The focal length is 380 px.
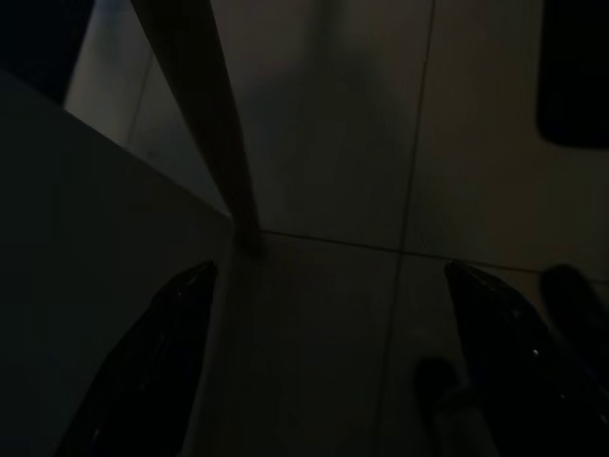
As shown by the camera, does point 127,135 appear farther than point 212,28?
Yes

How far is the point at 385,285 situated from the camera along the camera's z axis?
65.2 cm

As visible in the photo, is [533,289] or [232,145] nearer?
[232,145]

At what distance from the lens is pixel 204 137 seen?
351 millimetres

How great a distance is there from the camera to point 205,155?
383mm

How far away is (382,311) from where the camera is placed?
64.4 centimetres

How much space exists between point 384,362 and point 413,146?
38.4cm

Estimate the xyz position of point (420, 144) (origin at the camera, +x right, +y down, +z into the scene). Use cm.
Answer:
(21.3, -15.7, 69.8)

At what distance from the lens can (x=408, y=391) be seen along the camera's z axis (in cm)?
61.0

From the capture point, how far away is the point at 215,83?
0.298 metres

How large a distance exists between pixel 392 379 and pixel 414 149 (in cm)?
40.1

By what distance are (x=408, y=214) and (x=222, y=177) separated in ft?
1.223

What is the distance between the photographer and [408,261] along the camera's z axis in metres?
0.655

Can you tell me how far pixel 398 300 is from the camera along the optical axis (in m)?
0.644

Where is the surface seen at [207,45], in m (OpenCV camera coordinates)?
(-0.068, -0.131, 0.268)

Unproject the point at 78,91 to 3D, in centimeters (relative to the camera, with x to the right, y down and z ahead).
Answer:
(-49.4, -30.3, 82.7)

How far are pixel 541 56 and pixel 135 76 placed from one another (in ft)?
2.666

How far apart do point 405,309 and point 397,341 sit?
0.054 meters

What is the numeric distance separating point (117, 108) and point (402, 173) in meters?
0.606

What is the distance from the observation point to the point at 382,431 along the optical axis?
604 mm

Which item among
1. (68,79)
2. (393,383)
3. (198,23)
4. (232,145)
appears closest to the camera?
(198,23)

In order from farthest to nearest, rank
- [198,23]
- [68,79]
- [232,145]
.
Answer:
[68,79] → [232,145] → [198,23]
